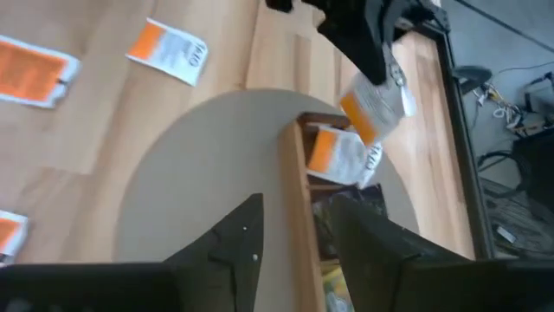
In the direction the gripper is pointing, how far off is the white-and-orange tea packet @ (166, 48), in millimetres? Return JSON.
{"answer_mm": 270}
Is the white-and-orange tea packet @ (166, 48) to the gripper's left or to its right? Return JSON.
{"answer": "left"}
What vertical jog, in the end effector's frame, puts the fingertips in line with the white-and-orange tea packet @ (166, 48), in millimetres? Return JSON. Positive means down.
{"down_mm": -59}
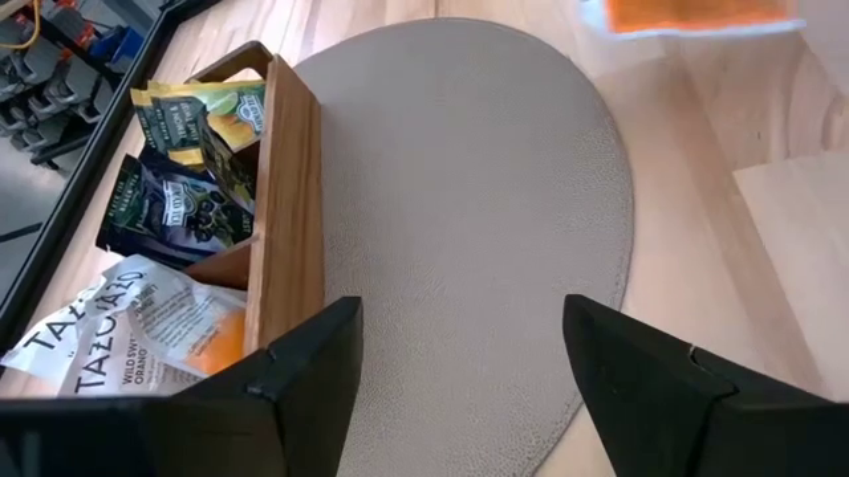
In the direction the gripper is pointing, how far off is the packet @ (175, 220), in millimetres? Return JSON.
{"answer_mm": 120}
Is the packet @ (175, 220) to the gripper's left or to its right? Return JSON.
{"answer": "left"}
